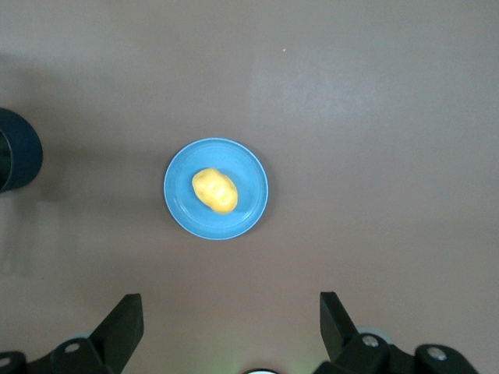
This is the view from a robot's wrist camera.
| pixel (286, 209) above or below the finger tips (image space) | Above. |
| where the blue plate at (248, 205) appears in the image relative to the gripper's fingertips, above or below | Above. |
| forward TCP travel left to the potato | 37.6 centimetres. |
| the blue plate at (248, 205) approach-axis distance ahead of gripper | 41.8 centimetres. |
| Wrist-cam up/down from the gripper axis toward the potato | Up. |
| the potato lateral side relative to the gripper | Left. |
